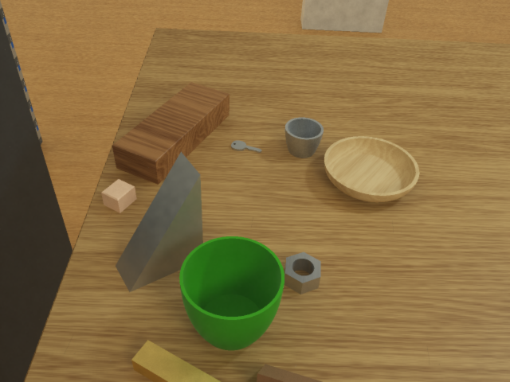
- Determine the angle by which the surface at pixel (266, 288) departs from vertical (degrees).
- ~14°
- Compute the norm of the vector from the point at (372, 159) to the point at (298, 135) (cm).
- ~11 cm
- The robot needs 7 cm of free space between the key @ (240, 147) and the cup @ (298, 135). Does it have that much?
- no
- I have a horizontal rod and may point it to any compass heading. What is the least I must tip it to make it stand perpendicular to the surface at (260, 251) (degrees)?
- ~2°
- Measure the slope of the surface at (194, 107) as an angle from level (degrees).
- ~0°
